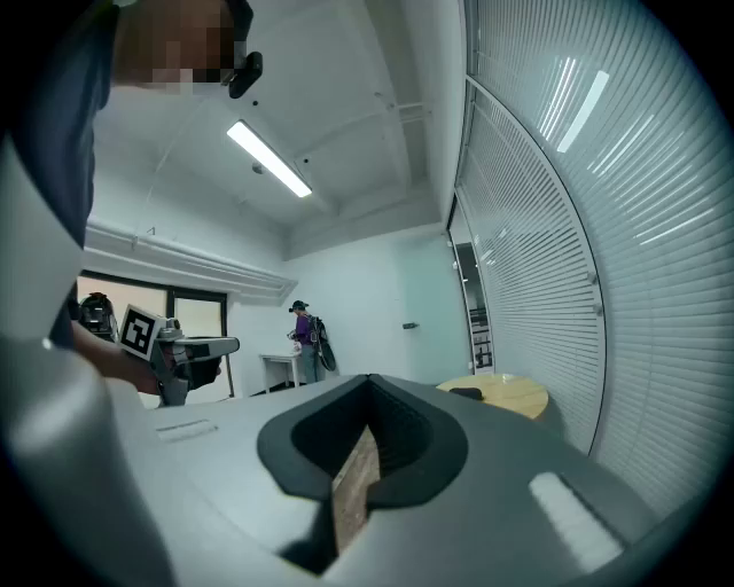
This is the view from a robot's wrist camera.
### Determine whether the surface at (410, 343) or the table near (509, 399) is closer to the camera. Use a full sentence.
Between the surface at (410, 343) and the table near (509, 399), the one more in the foreground is the table near (509, 399).

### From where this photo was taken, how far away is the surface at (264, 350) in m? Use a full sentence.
Seen from the camera, the surface at (264, 350) lies at a depth of 2.78 metres.

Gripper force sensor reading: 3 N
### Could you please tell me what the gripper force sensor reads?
It reads 3 N.

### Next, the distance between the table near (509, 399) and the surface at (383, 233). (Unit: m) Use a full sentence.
distance from the table near (509, 399) to the surface at (383, 233) is roughly 2.67 metres

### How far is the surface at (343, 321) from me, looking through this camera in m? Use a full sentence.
From the lens, the surface at (343, 321) is about 2.81 metres away.

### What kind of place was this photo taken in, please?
It was taken in an indoor room with white walls and a partition fitted with blinds.

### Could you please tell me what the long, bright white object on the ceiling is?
It is a ceiling light.

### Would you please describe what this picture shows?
A wide-angle view from a gripper shows its dark jaws in front, a person at the left holding a device with a black-and-white square marker, and another person in a hat and purple top standing by a table in the background.

